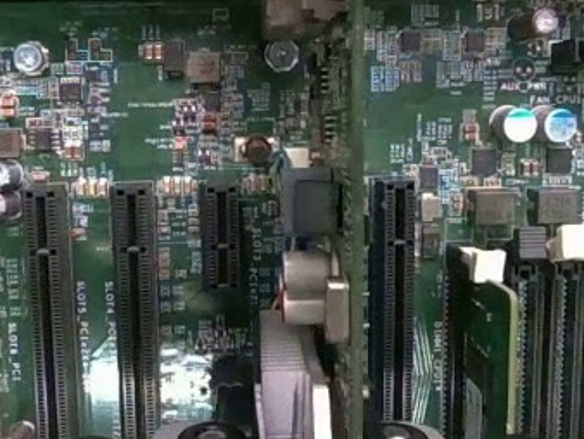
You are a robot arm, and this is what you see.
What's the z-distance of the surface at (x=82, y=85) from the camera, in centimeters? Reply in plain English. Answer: Its depth is about 15.5 centimeters.
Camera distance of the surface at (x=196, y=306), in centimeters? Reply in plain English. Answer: 16.6 centimeters or so.
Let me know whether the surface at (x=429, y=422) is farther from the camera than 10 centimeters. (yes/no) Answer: Yes
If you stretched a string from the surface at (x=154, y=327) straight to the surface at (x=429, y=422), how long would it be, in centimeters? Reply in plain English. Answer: That's roughly 7.3 centimeters.
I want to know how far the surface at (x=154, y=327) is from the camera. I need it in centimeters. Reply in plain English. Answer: I'd say 16.5 centimeters.
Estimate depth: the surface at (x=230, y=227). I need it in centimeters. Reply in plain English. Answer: That's 15.8 centimeters.
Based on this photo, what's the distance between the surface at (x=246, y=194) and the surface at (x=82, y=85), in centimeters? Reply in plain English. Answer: Just about 4.6 centimeters.
